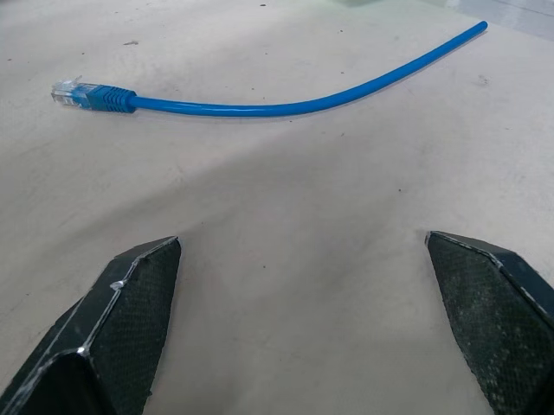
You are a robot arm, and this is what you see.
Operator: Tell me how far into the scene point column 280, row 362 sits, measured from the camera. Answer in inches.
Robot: Looks like 3.4 inches.
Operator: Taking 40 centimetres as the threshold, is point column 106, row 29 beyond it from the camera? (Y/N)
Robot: N
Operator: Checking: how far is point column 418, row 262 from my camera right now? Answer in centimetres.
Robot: Estimated at 10.2 centimetres.
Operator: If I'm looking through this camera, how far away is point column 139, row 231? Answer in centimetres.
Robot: Close to 11.1 centimetres.
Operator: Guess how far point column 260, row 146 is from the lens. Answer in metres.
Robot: The depth is 0.135 metres.
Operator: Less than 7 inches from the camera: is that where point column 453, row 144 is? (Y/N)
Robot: Y
